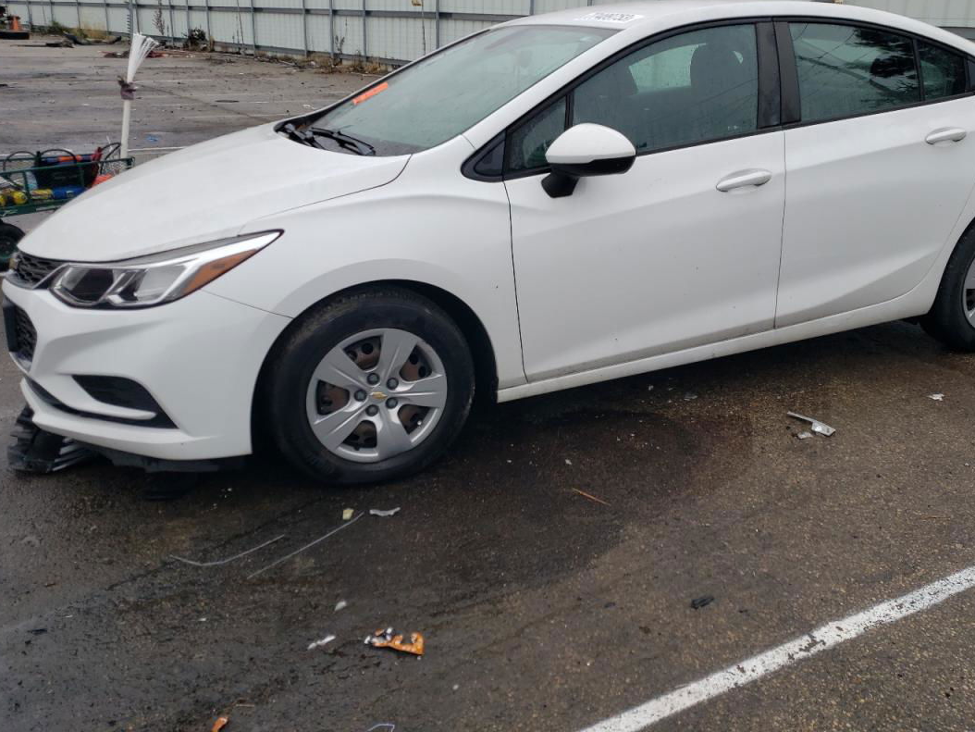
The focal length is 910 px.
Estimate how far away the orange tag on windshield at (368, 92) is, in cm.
429.3
